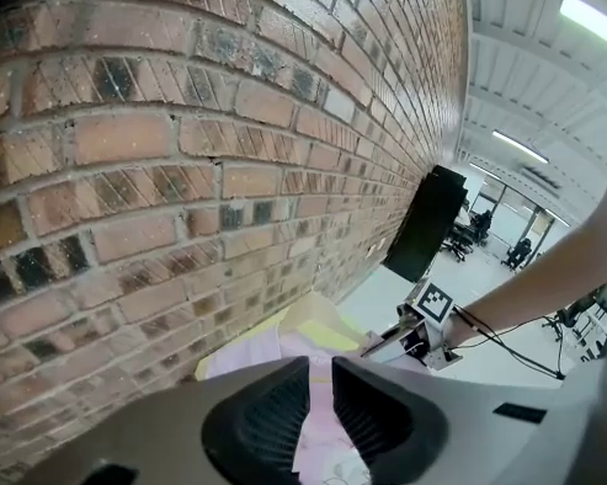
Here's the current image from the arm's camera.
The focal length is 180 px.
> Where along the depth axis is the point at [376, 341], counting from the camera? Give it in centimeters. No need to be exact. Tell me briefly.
Depth: 27 cm.
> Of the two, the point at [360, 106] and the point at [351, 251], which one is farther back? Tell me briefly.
The point at [351, 251] lies farther out.
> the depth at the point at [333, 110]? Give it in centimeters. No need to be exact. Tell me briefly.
Maybe 36 cm.
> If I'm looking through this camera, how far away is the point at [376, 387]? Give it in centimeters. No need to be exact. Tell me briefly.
Somewhere near 6 cm.
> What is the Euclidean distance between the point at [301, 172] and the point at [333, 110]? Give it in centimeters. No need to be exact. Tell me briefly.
15 cm or so.
